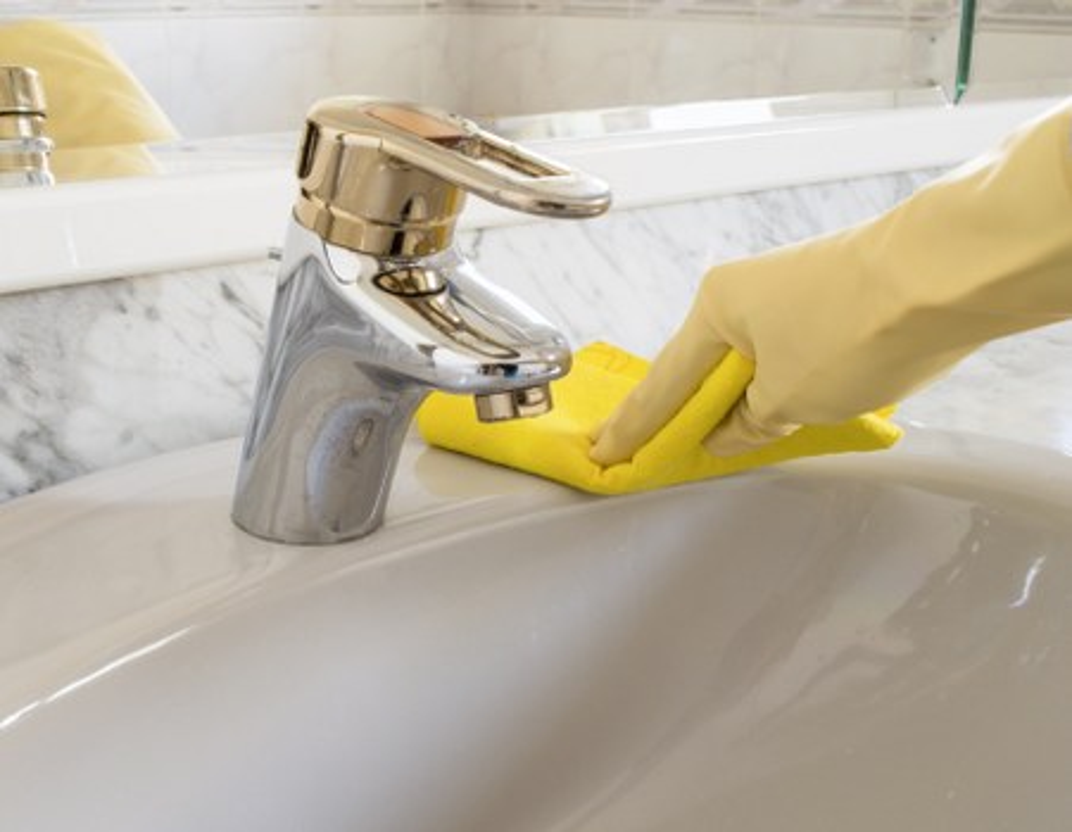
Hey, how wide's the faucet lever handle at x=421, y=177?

About 4.5 centimeters

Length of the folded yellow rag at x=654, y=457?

About 17.8 centimeters

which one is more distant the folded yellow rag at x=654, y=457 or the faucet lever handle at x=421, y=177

The folded yellow rag

